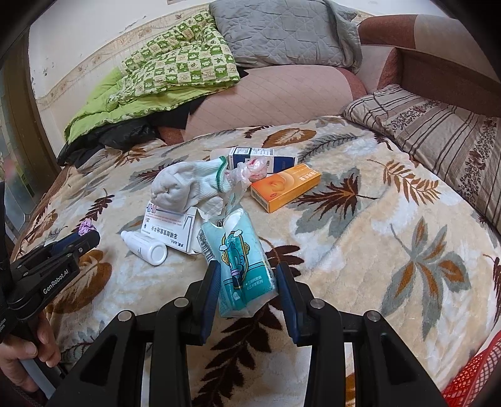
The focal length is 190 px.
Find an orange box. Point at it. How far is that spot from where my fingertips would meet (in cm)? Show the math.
Where the fingertips would meet: at (248, 269), depth ~ 12.9 cm
Orange box: at (285, 186), depth ~ 26.1 cm
Forward = object depth - fingertip depth = 26.1 - 12.9 = 13.2 cm
Right of the fingertips ~ 5.2 cm
Down from the fingertips ~ -7.8 cm
Straight-line distance = sqrt(forward**2 + right**2 + down**2) = sqrt(13.2**2 + 5.2**2 + (-7.8)**2) = 16.2 cm
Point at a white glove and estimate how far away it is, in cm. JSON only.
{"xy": [188, 185], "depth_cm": 18.0}
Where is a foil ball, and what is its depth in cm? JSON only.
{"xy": [86, 226], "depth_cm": 17.3}
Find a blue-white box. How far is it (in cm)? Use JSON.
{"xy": [282, 164], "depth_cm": 30.6}
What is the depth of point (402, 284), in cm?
14.1
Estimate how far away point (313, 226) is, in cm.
23.0
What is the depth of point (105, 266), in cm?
21.3
